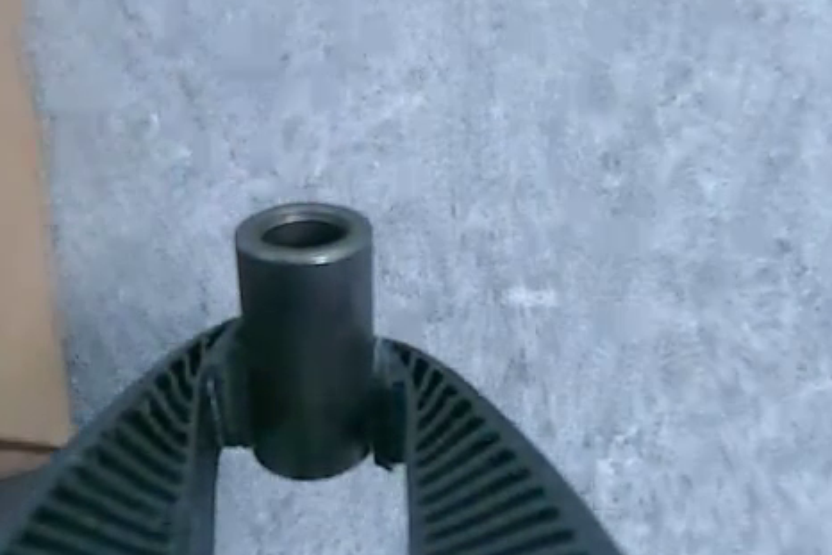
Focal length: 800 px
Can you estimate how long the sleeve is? 1.6 inches
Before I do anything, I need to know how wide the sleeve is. 0.8 inches
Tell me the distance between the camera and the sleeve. 4.2 inches
